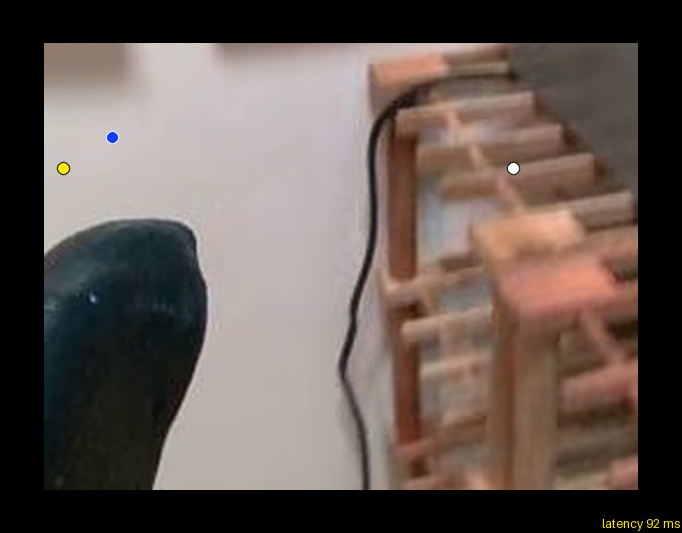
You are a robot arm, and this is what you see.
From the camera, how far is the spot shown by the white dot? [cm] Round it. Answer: About 54 centimeters
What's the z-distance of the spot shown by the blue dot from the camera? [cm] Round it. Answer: About 64 centimeters
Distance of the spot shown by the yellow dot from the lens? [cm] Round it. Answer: About 65 centimeters
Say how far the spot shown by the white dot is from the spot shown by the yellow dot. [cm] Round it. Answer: About 31 centimeters
